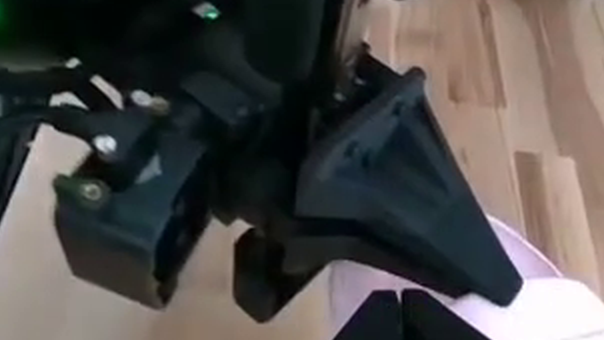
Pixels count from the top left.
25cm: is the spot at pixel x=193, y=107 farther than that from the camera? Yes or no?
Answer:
No
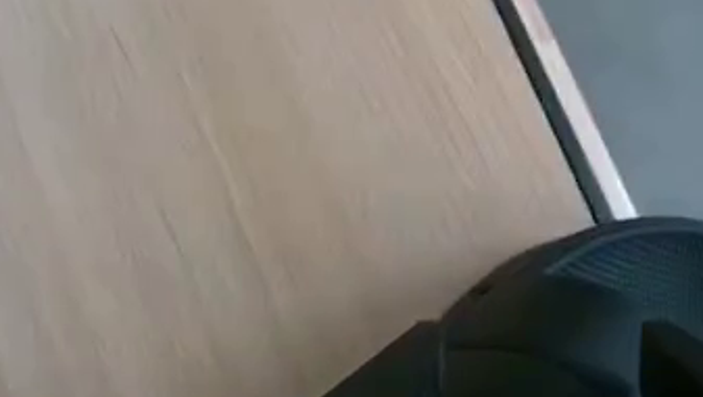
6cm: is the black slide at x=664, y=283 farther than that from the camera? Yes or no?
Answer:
Yes
